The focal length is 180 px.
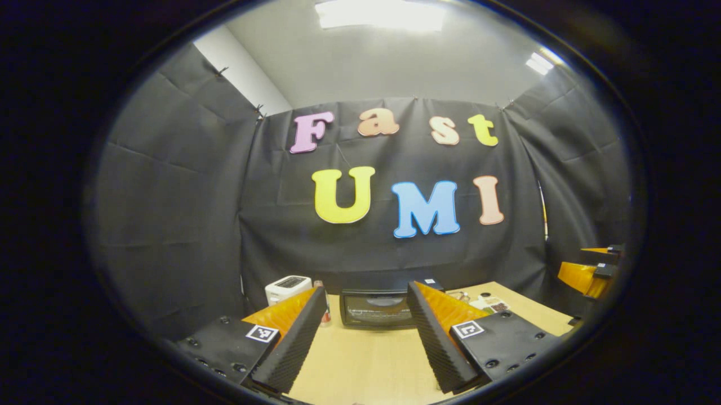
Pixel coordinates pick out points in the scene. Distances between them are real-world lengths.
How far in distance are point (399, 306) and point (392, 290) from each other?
0.077 m

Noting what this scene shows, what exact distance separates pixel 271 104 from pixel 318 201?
1880mm

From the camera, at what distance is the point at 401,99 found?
112.8cm

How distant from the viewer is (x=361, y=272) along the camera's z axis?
89.8 cm

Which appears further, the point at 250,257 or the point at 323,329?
the point at 250,257

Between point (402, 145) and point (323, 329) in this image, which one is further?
point (402, 145)

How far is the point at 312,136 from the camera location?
44.46 inches

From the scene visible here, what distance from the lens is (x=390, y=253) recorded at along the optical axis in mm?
904

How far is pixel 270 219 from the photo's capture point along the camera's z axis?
961mm

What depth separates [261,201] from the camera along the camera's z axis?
0.987 meters

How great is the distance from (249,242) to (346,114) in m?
1.173

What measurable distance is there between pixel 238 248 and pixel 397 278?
35.48 inches

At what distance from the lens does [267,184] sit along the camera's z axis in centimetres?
102.4

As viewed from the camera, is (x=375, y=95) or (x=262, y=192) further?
(x=375, y=95)

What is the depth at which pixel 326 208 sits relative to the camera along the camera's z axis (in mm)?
962

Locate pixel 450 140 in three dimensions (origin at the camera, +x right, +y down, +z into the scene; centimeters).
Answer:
(59.0, -48.6, 100.6)

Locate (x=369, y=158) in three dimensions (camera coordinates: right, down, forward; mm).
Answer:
(51, -314, 1022)

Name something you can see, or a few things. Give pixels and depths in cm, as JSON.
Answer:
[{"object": "electric oven", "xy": [377, 309], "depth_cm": 53.4}]
